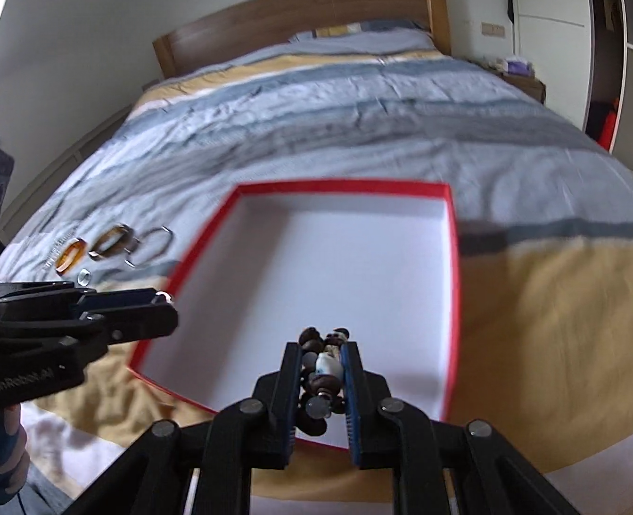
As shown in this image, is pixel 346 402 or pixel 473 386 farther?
pixel 473 386

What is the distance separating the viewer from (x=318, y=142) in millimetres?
411

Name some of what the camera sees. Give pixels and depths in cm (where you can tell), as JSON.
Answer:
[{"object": "wooden nightstand", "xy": [526, 82], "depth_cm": 106.2}, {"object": "plain white wall", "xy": [90, 28]}, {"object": "brown beaded bracelet", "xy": [324, 375]}, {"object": "bed", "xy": [373, 113], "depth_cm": 47.8}, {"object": "wooden headboard", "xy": [298, 19]}]

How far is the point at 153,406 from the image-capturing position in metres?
0.173

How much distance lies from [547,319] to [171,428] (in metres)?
0.220

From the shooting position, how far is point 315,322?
20.3cm

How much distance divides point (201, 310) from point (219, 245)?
0.213 ft

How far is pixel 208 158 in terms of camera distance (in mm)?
478

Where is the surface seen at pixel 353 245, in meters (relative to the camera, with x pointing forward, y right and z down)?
(0.244, 0.031, -0.010)

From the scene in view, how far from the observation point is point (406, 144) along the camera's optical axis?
0.350 meters

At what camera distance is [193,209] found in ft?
1.171

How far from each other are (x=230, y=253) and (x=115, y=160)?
2.570 feet

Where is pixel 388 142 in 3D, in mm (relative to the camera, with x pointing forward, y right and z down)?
(365, 96, -158)

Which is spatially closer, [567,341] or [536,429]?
[536,429]

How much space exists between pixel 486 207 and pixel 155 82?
2.304 metres

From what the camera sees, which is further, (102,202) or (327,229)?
(102,202)

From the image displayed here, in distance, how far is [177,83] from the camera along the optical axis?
126.5 cm

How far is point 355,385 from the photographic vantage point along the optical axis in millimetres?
88
